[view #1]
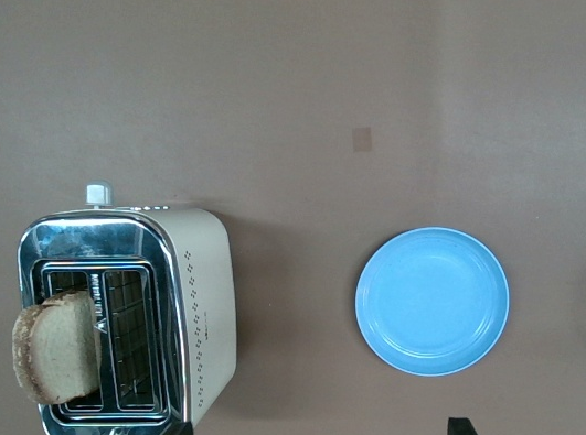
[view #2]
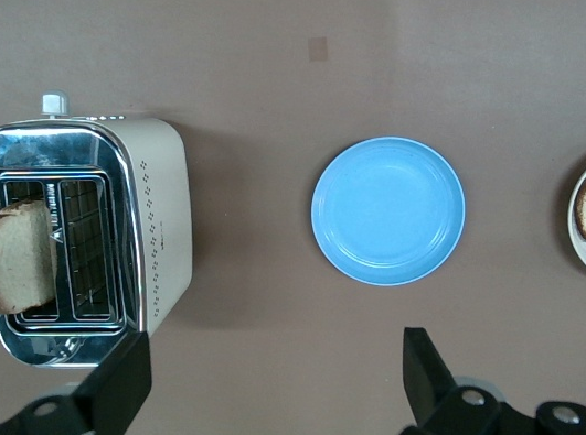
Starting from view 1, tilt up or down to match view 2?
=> Down
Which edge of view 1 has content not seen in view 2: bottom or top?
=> Top
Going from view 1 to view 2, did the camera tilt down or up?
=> Down
